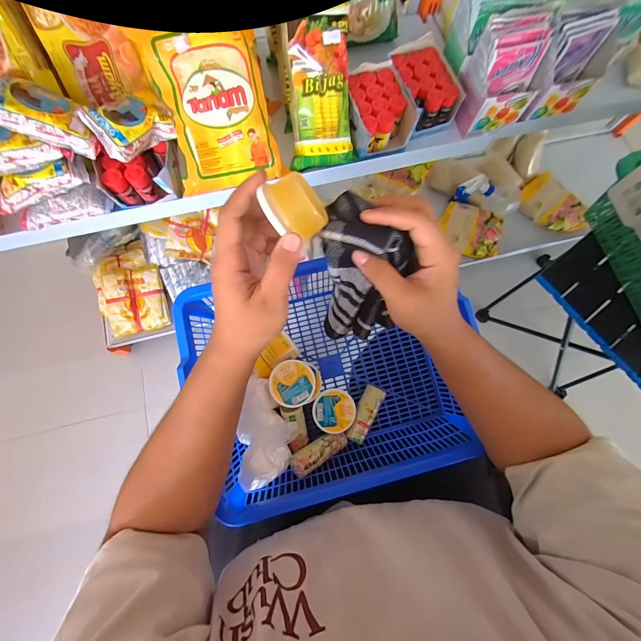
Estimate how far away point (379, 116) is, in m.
0.40
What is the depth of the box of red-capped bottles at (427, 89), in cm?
43.5
